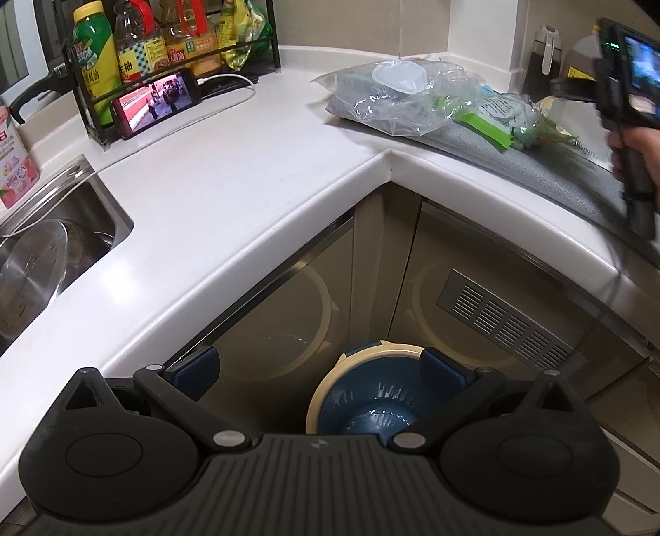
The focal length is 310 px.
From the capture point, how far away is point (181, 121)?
16.56 inches

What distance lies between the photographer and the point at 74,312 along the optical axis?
0.622 feet

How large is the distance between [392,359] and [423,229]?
26.6cm

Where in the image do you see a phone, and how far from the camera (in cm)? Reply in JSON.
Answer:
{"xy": [156, 101], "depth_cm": 41.8}

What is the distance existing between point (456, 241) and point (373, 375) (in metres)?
0.334

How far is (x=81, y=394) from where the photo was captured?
2.84 inches

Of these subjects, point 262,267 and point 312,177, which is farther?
point 312,177

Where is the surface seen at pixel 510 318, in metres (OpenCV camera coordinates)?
(0.243, 0.056, 0.344)

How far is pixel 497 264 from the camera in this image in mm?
316

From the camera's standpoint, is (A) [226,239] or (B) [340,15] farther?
(B) [340,15]

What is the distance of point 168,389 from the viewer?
3.14 inches

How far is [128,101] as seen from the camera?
1.253ft

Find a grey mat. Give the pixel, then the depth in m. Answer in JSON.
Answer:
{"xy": [515, 156], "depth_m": 0.249}

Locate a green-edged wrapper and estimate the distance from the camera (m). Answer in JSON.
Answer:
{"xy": [487, 128], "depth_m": 0.260}

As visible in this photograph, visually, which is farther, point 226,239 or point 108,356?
point 226,239

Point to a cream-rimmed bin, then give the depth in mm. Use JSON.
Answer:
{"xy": [317, 396], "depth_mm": 472}

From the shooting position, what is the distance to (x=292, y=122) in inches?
14.48

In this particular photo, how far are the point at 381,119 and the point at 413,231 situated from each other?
0.150 m

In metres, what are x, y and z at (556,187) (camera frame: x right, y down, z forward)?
(0.232, -0.087, 0.232)

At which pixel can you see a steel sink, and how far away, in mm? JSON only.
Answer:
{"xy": [95, 193], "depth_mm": 335}

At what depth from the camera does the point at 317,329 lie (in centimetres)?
42.0

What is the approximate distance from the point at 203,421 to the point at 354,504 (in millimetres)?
42
